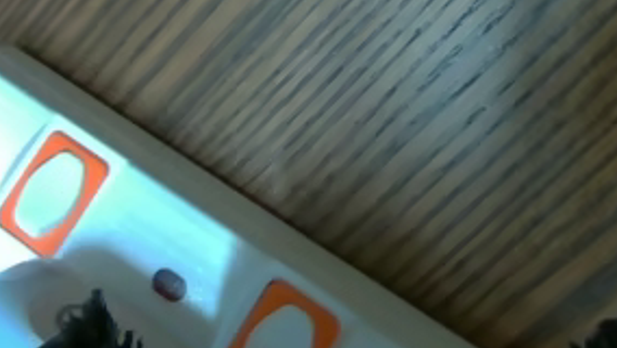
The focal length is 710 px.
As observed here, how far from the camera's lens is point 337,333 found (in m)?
0.130

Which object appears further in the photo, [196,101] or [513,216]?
[196,101]

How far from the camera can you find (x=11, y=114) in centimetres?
14.7

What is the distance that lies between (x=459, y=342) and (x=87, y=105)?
9.2cm

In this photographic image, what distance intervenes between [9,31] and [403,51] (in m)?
0.095

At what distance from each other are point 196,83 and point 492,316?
0.078 meters

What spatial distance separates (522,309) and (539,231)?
0.016 meters

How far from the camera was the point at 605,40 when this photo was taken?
0.124 meters

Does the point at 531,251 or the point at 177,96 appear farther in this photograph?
the point at 177,96

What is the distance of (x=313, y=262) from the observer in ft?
0.460

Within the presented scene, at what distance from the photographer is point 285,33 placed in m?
0.146

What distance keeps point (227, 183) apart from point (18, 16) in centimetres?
6.5

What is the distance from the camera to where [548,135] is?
0.428 feet

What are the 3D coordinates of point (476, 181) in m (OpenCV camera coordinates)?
(0.033, 0.001, 0.137)

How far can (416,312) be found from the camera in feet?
0.461

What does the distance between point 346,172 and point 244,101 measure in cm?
2.7

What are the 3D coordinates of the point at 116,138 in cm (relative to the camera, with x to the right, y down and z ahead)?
(-3.9, -0.8, 14.8)

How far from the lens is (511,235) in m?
0.136

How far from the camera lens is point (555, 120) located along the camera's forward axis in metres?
0.130

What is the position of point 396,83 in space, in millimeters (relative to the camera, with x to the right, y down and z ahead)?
(18, -18, 139)

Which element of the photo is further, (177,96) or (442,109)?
(177,96)
